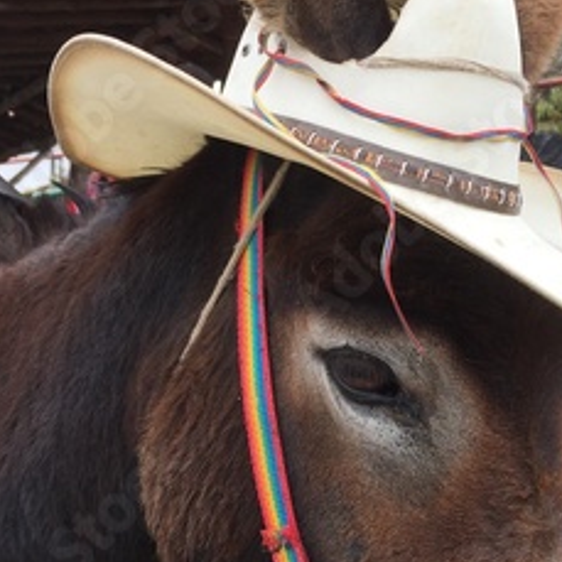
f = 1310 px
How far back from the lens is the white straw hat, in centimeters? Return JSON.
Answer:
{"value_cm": 74.0}
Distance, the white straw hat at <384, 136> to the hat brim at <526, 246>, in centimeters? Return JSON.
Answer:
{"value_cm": 10.2}
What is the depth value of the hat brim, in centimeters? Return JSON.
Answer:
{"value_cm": 72.9}
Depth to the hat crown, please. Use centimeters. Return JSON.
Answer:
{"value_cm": 74.4}
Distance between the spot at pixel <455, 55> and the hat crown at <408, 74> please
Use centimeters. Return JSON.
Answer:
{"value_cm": 3.1}
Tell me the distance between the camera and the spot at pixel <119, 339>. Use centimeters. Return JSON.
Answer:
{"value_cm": 84.6}
